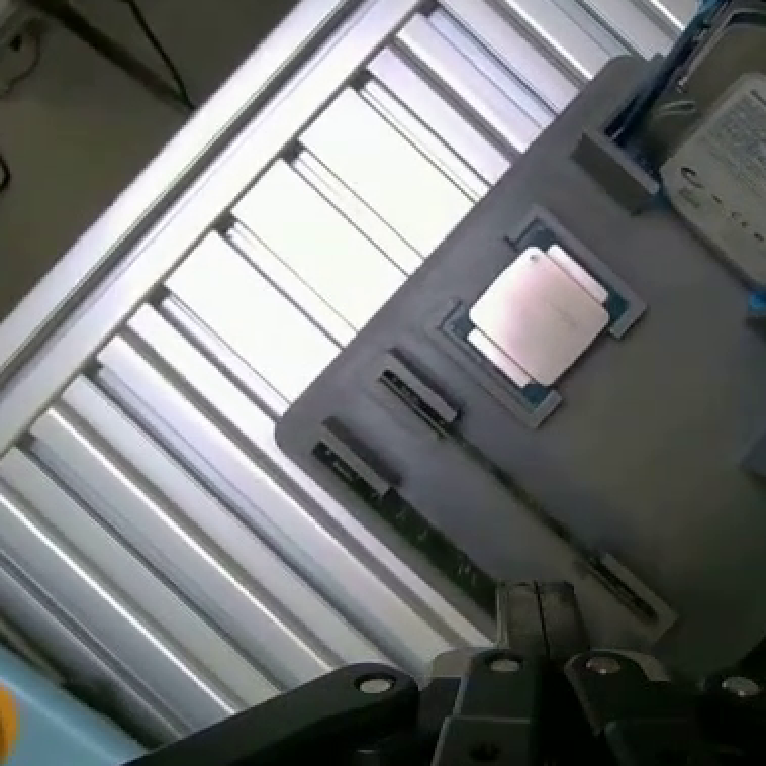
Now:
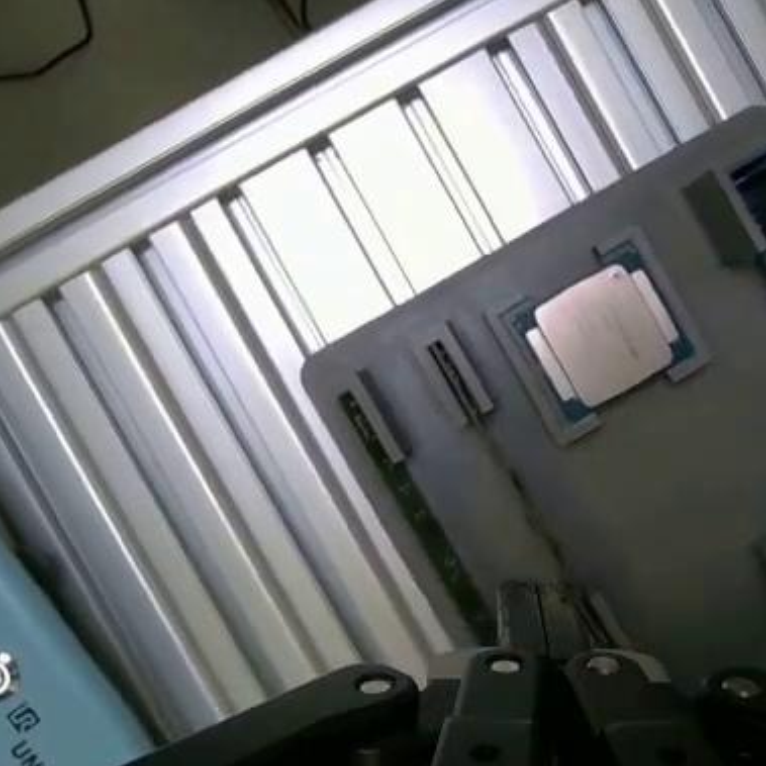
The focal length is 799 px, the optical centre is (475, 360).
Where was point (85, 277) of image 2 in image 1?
[51, 413]
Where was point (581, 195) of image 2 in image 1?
[480, 192]
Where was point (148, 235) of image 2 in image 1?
[96, 356]
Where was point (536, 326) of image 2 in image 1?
[475, 327]
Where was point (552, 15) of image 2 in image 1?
[401, 34]
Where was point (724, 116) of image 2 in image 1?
[590, 76]
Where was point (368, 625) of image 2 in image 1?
[408, 646]
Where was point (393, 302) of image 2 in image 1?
[339, 346]
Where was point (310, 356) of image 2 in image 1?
[279, 420]
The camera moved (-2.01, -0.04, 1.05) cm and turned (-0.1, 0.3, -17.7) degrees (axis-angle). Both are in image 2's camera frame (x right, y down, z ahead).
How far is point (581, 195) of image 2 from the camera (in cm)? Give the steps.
Same point in image 1: (480, 192)
Lens distortion: small
Without the rotation = (480, 192) rotated by (0.1, -0.3, 17.7) degrees = (527, 199)
Parallax in x = 527 - 581 = -54 px
Pixels from centre = 527 - 475 = 52 px
Depth = (focal length * move right - pixels from centre * move ahead) / parallax = (799 * (-2.01) - 52 * 1.05) / (-54) = (-1605.99 - 54.6) / (-54) = -1660.59 / (-54) = 30.8 cm
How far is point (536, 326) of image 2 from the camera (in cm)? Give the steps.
Same point in image 1: (475, 327)
Lens distortion: small
Without the rotation = (475, 327) rotated by (0.1, -0.3, 17.7) degrees = (481, 327)
Parallax in x = 481 - 536 = -55 px
Pixels from centre = 481 - 475 = 6 px
Depth = (focal length * move right - pixels from centre * move ahead) / parallax = (799 * (-2.01) - 6 * 1.05) / (-55) = (-1605.99 - 6.3) / (-55) = -1612.29 / (-55) = 29.3 cm
